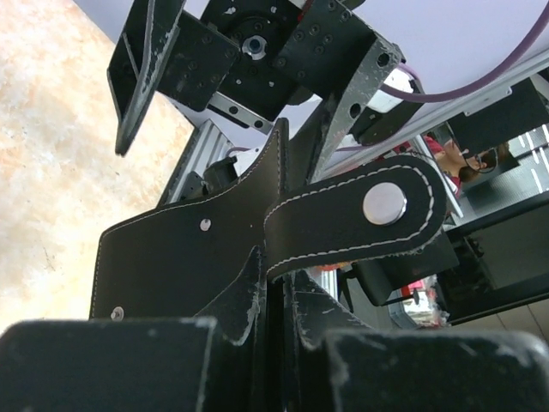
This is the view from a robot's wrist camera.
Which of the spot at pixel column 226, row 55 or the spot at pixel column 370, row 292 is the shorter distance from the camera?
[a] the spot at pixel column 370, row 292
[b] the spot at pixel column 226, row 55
[b]
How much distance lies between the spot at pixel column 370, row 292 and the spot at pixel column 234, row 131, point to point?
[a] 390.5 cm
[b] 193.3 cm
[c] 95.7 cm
[b]
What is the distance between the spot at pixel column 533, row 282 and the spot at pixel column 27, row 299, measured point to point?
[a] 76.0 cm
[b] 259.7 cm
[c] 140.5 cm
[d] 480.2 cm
[d]
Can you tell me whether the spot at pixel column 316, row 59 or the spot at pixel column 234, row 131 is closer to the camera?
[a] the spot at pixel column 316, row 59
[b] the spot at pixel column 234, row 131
[a]
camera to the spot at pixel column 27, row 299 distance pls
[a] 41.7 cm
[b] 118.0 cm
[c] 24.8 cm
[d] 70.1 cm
[a]
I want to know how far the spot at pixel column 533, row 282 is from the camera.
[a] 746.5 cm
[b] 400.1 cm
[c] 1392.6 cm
[b]
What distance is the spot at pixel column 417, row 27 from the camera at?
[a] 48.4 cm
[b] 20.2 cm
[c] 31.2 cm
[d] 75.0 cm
[d]
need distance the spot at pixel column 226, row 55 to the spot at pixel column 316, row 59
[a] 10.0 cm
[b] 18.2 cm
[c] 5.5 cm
[c]
